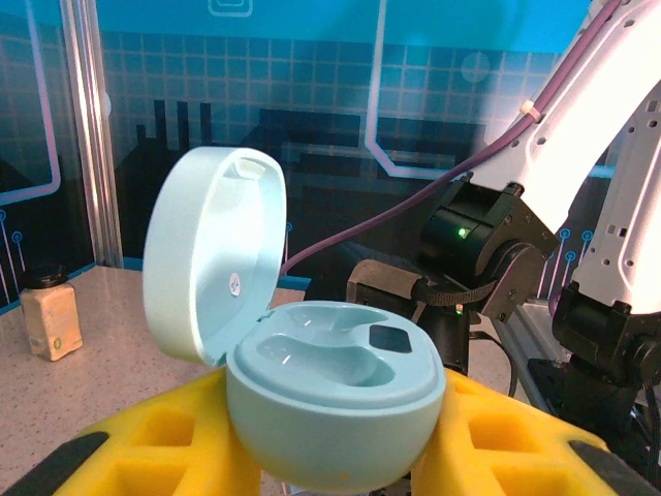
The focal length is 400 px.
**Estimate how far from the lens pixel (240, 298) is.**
9.5 centimetres

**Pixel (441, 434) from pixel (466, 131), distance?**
66.2 centimetres

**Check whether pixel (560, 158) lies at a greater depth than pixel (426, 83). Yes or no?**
No

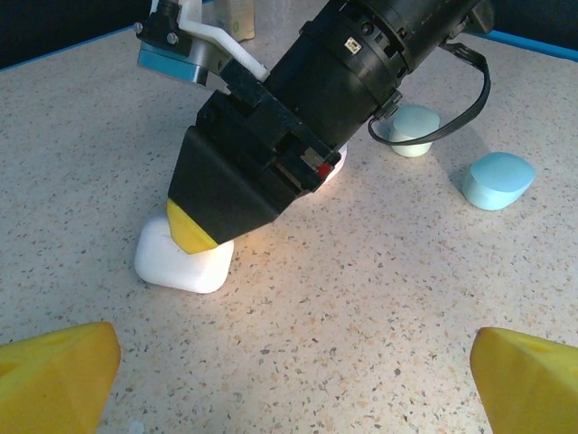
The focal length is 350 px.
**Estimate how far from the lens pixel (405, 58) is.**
16.5 centimetres

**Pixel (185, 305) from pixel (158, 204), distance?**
9.3 centimetres

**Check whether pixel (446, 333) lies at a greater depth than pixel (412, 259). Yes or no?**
No

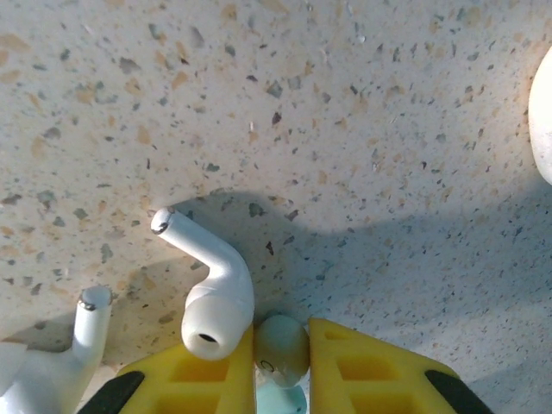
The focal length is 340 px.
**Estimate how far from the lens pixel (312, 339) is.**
7.7 centimetres

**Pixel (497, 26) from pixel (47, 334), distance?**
12.5 centimetres

